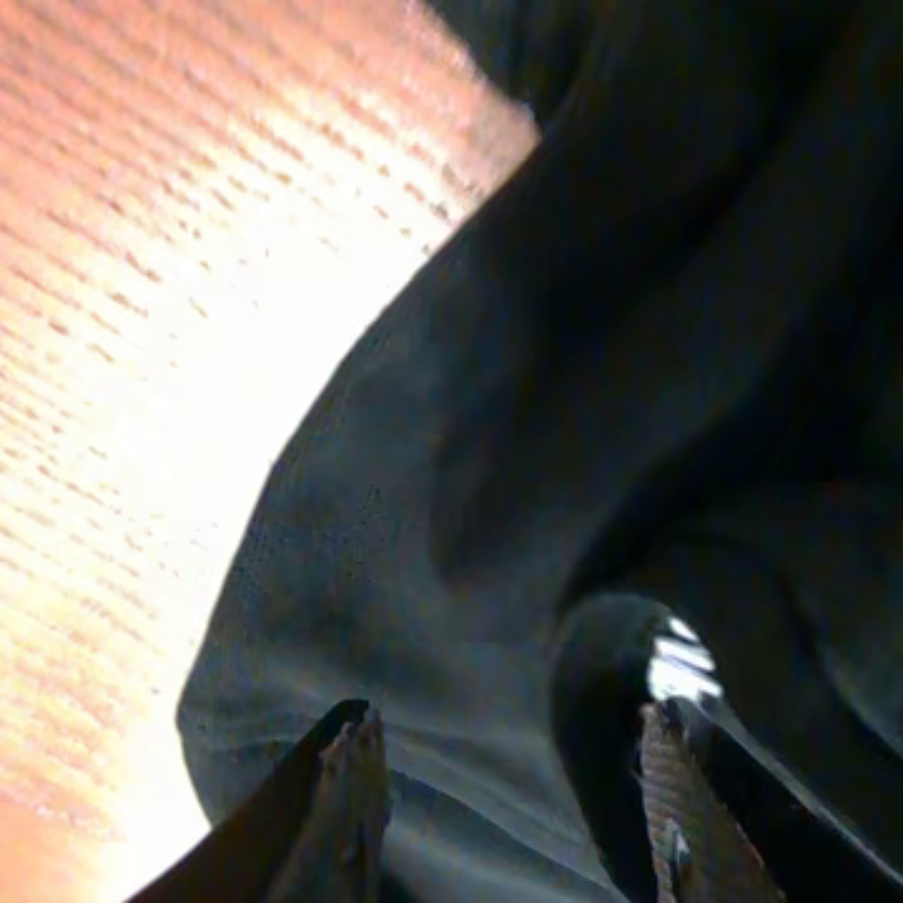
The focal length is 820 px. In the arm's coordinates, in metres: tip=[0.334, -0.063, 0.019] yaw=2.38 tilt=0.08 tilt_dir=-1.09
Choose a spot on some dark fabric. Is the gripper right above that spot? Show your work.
Dark fabric: at (886, 247)
Spot straight below the gripper: (519, 649)
Error right in the picture ≈ 0.040 m
Error up in the picture ≈ 0.055 m
Picture right, in the arm's axes = (cos(yaw), sin(yaw)) = (cos(2.38), sin(2.38)) = (-0.724, 0.690)
Picture up, in the arm's axes = (-sin(yaw), cos(yaw)) = (-0.690, -0.724)
Move = error right * picture right + error up * picture up = 0.040 * (-0.724, 0.690) + 0.055 * (-0.690, -0.724) = (-0.067, -0.012) m
New position = tip + move = (0.334, -0.063) + (-0.067, -0.012) = (0.267, -0.075) m
Length of the move = sqrt((-0.067)^2 + (-0.012)^2) = 0.068 m
Lined up (within 0.02 m)? 0.068 >= 0.02, so no
